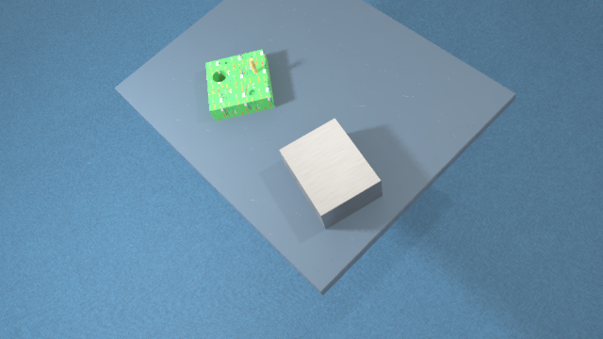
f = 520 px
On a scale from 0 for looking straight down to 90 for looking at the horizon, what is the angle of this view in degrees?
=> Approx. 29 deg.
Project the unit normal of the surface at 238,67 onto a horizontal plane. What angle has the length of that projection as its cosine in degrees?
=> Approx. 90 deg.
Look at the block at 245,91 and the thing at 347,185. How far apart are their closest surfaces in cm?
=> Approx. 16 centimeters.
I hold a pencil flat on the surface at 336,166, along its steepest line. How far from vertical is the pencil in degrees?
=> Approx. 90 deg.
